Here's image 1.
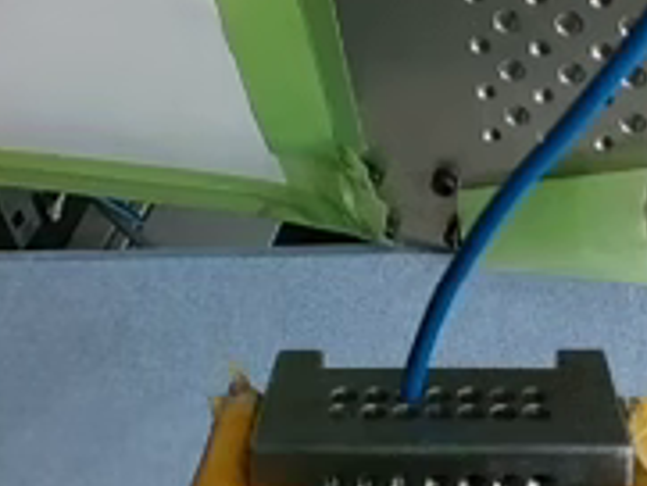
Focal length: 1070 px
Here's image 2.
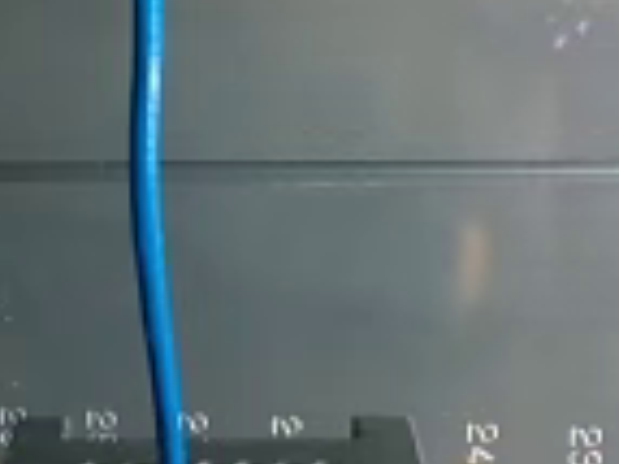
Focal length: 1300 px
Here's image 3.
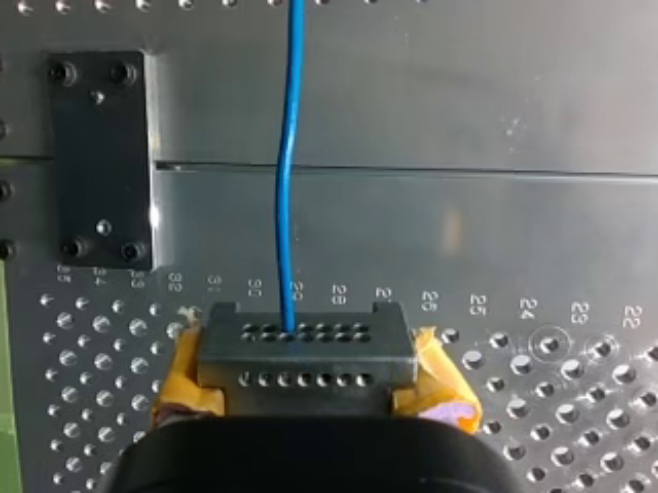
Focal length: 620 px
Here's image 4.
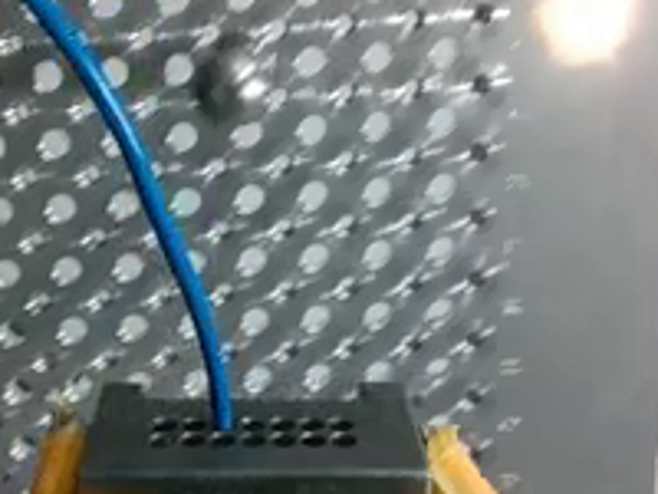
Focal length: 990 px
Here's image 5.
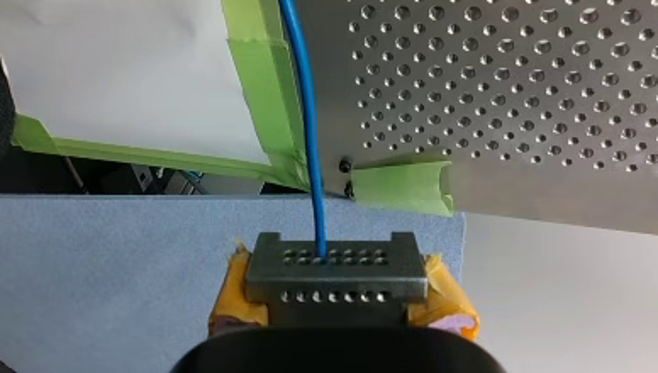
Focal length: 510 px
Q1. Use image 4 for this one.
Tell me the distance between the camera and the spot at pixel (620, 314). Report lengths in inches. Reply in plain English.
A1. That's 12.9in.

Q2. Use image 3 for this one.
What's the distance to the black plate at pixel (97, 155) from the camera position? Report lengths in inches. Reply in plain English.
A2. Roughly 11.2in from the viewpoint.

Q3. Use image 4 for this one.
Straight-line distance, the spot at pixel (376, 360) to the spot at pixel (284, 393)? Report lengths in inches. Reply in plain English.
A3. Best guess: 1.3in.

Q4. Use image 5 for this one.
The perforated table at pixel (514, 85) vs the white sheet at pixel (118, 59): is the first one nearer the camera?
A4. Yes

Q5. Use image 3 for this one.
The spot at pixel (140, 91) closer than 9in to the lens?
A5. No

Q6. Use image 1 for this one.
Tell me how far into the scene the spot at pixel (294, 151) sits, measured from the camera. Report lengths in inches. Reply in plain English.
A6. 16.9in.

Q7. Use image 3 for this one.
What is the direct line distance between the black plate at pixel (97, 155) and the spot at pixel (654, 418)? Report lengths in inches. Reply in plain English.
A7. I get 10.6in.

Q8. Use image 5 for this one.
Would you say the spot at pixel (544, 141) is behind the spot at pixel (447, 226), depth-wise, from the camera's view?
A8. No

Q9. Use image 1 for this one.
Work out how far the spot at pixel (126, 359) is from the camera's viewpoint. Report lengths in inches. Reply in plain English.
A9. That's 20.2in.

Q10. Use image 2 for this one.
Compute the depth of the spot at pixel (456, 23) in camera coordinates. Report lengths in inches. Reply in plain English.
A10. It's 10.1in away.

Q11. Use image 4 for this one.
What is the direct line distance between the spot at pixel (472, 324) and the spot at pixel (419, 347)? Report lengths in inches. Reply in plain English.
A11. roughly 0.7in

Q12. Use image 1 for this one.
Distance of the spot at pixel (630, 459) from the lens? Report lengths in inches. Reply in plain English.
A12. Approximately 4.4in.

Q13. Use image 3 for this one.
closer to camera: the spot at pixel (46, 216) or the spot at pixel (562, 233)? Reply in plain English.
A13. The spot at pixel (562, 233) is closer.

